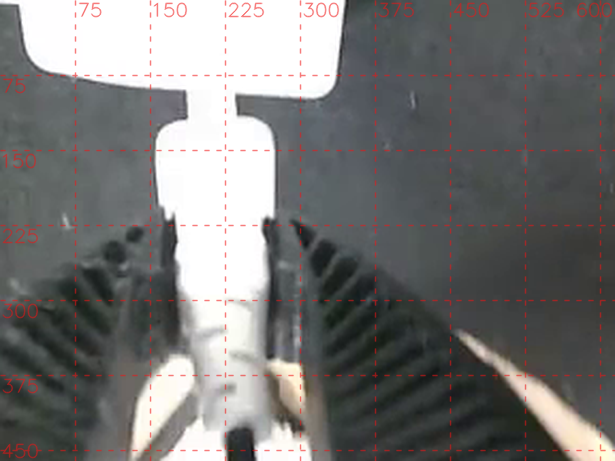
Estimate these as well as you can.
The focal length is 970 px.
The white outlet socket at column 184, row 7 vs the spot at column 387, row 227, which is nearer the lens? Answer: The white outlet socket at column 184, row 7
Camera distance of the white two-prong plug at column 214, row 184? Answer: Around 12.9 centimetres
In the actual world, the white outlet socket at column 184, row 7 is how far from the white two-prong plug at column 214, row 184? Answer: Around 2.8 centimetres
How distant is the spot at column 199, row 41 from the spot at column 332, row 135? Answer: Around 4.7 centimetres
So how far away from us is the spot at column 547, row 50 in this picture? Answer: Around 16.9 centimetres
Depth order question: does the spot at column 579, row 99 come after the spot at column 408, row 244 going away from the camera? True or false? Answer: False
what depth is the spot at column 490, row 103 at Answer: Around 17.8 centimetres
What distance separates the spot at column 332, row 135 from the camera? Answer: Around 18.3 centimetres
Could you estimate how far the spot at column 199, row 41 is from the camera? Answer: Around 14.2 centimetres
